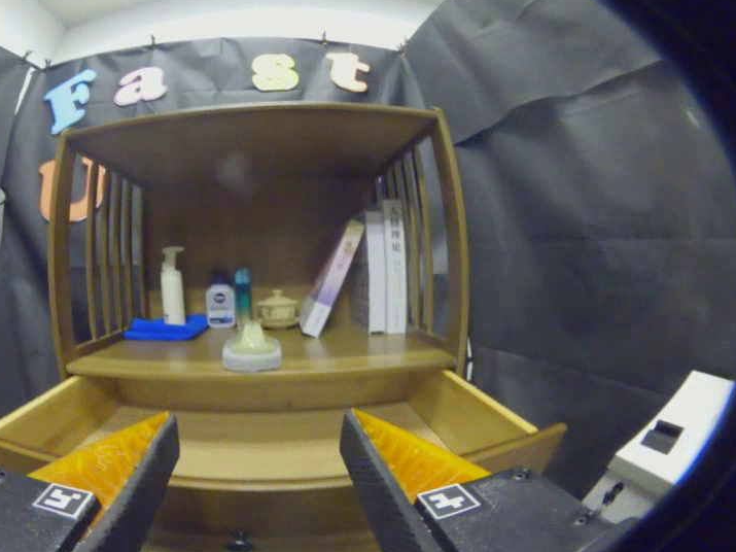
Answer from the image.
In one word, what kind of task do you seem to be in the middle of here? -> Tidying
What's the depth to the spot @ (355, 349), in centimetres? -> 48.7 cm
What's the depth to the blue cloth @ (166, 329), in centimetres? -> 51.1 cm
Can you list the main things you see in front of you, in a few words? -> Wooden cabinet, open drawer, books, bottles, blue cloth, lidded pot
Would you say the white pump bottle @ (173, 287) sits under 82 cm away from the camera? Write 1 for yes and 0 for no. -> 1
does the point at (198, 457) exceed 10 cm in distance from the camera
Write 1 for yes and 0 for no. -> 1
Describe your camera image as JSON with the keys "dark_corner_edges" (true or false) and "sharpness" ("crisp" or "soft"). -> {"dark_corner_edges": true, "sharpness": "soft"}
